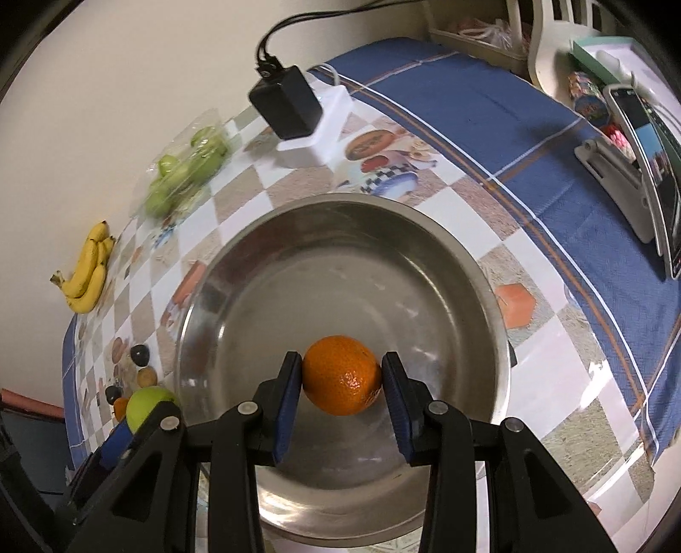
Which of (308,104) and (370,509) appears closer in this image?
(370,509)

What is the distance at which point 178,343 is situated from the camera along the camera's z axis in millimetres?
188

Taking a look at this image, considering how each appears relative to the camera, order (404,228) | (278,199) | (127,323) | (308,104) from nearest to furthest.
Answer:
(404,228)
(308,104)
(278,199)
(127,323)

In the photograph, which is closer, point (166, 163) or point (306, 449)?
point (306, 449)

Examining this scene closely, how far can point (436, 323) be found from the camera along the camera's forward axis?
0.499 feet

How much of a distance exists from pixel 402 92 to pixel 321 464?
0.375 m

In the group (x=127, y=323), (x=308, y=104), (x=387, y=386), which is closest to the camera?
(x=387, y=386)

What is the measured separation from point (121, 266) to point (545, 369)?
0.584 m

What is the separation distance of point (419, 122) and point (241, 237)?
20.3cm

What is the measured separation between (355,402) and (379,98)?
0.314 metres

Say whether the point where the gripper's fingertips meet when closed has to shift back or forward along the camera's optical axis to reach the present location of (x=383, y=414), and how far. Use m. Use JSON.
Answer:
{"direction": "forward", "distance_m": 0.019}

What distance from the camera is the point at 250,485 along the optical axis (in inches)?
1.92

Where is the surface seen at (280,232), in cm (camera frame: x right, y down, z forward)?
(-4.6, -4.6, 19.5)

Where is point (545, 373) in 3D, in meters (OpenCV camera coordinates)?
(0.126, 0.049, 0.117)

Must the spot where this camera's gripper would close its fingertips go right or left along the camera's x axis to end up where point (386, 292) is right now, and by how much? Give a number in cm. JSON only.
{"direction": "right", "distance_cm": 3.0}

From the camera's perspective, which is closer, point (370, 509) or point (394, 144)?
point (370, 509)

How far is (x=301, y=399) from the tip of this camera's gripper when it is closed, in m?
0.062

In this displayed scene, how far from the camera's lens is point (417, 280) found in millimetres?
163

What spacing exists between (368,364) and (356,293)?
2.89 inches

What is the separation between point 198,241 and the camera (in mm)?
267

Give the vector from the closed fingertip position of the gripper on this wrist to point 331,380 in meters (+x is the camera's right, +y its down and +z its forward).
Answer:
(-0.004, 0.001, -0.022)

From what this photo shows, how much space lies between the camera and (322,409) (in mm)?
115

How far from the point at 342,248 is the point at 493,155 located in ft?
0.512

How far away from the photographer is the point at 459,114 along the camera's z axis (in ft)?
0.652

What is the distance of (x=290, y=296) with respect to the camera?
19.7 centimetres

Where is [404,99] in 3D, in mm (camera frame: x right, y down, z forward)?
(74, -220, 231)

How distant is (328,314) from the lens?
0.182 m
